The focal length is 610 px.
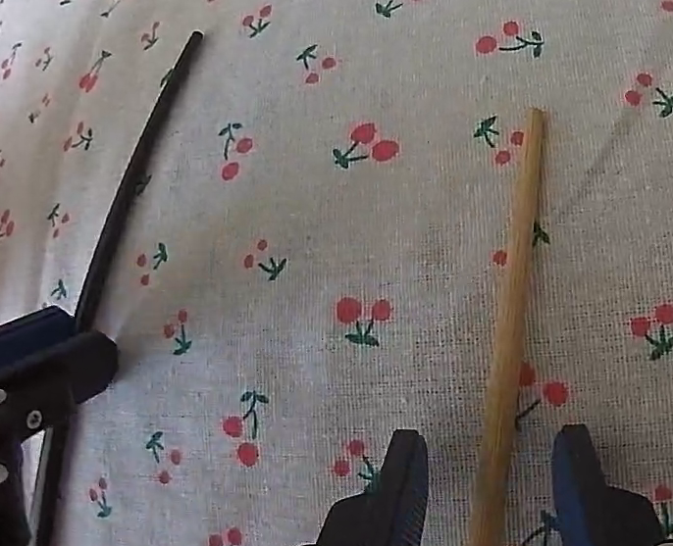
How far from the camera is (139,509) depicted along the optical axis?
157 mm

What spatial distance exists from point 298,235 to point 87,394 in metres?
0.076

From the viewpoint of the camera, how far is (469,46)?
149mm

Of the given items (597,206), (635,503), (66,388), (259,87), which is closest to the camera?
(635,503)

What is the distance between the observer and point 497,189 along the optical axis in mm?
136

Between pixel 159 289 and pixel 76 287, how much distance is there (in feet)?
0.125

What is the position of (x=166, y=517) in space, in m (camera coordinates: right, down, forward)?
(-0.050, 0.065, 0.153)

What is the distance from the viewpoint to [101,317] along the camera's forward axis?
177 mm

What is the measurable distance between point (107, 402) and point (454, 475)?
0.343 feet

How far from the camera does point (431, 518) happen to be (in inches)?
4.88

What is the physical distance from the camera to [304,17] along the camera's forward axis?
0.569 feet

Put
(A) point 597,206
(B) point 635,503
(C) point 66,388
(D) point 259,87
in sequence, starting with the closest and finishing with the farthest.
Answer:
(B) point 635,503 < (A) point 597,206 < (C) point 66,388 < (D) point 259,87

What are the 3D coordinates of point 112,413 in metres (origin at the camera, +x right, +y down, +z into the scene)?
(-0.068, 0.040, 0.168)

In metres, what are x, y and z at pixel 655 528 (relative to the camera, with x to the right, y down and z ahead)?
(0.047, 0.039, 0.076)

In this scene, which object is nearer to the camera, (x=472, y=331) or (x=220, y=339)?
(x=472, y=331)

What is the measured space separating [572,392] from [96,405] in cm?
13.5

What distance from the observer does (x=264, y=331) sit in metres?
0.152

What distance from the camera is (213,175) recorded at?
17.1cm

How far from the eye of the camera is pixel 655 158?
0.400 ft

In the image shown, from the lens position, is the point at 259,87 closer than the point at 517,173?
No

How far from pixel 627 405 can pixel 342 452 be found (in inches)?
2.55

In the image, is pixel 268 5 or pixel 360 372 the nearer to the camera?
pixel 360 372

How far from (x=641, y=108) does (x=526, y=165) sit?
3.2cm
